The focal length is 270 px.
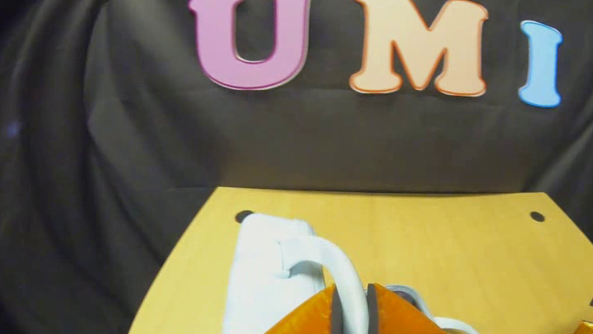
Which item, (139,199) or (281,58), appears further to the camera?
(139,199)

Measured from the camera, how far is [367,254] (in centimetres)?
50.6

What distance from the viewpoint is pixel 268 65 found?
0.558m

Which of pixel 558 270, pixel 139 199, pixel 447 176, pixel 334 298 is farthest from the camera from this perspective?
pixel 139 199

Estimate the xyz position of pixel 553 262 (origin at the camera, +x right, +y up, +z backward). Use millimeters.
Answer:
(597, -265, -363)

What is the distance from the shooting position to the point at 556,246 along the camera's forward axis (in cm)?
39.8

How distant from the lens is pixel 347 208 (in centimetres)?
65.9

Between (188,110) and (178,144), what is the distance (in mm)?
127

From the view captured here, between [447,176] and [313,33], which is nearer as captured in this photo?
[313,33]

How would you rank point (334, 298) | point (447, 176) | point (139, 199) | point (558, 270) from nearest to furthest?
point (334, 298) → point (558, 270) → point (447, 176) → point (139, 199)

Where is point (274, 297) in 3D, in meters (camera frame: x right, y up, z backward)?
(-0.019, -0.098, -0.157)

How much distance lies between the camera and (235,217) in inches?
26.04

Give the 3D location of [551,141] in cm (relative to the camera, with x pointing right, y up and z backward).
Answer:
(73.9, 10.2, -50.3)

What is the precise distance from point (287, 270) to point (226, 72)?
55.1cm

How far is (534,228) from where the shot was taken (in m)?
0.475

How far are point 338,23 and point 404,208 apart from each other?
0.539 metres

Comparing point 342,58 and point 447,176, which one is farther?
point 447,176

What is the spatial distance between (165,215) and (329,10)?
2.800ft

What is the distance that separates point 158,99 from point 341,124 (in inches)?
20.16

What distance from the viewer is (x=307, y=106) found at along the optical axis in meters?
0.605

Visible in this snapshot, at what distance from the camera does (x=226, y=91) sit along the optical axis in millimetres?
611

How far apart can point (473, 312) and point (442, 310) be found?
0.062 m

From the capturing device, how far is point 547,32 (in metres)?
0.365
